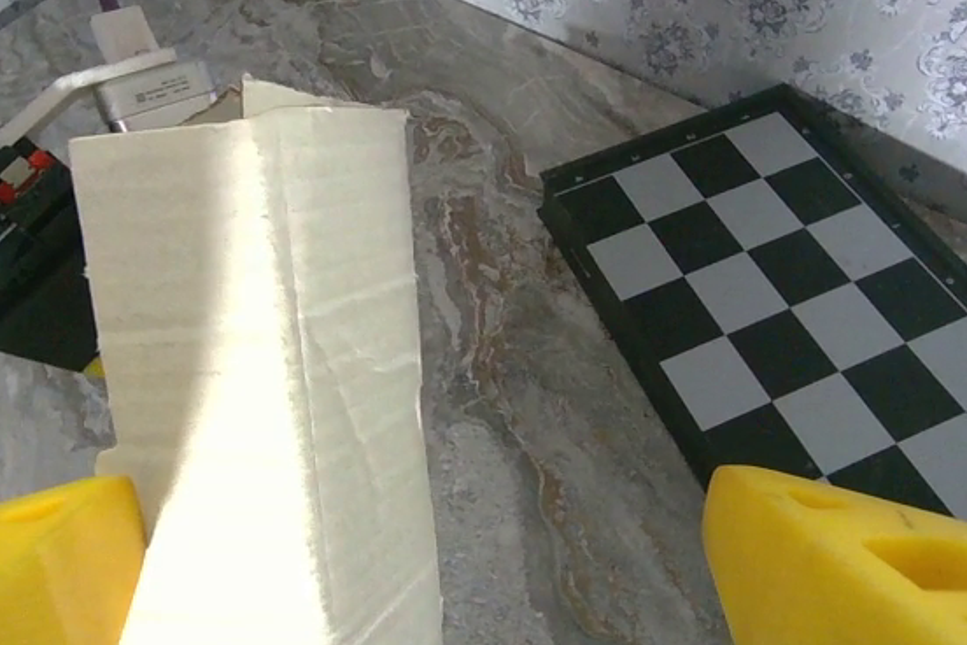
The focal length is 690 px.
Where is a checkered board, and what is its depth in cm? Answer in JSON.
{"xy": [789, 316], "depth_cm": 36.2}
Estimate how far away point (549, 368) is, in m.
0.40
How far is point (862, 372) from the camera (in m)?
0.34
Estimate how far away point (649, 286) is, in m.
0.38
